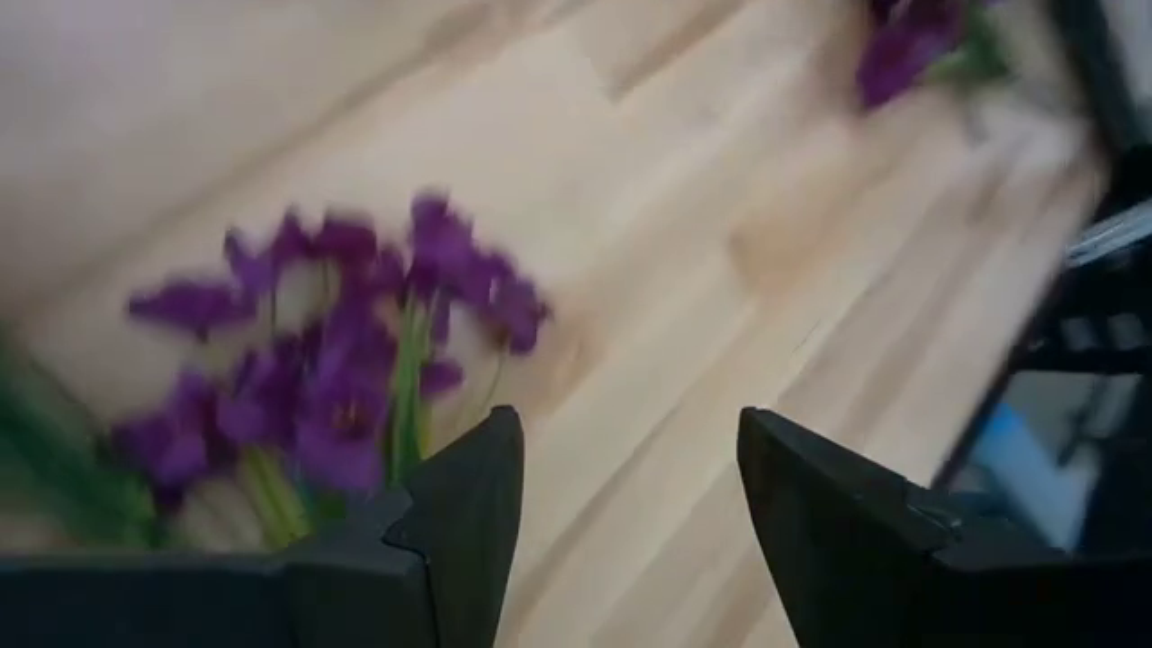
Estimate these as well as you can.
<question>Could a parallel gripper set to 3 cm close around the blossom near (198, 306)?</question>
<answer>Yes.</answer>
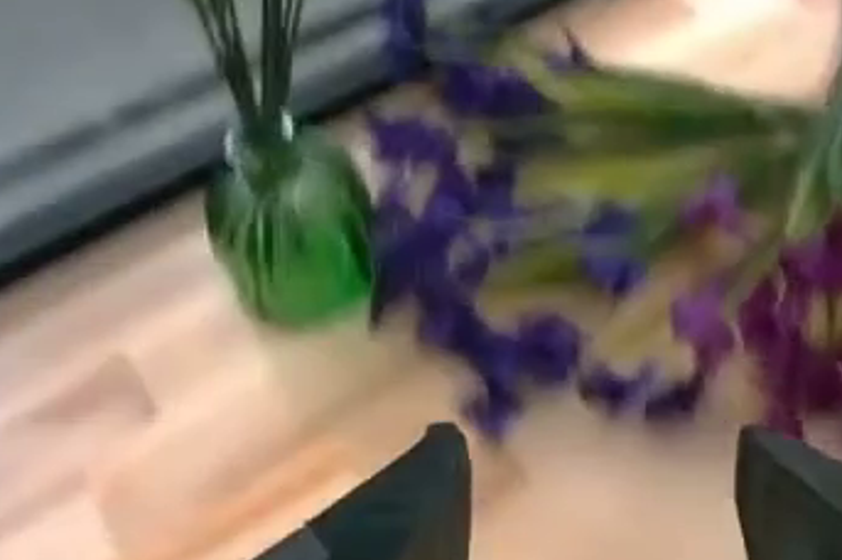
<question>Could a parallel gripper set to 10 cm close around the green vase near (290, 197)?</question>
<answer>Yes.</answer>
